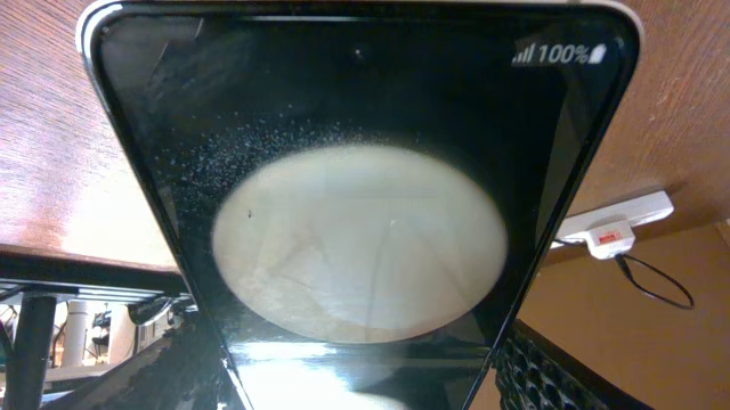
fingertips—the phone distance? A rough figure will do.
Roughly 0.06 meters.

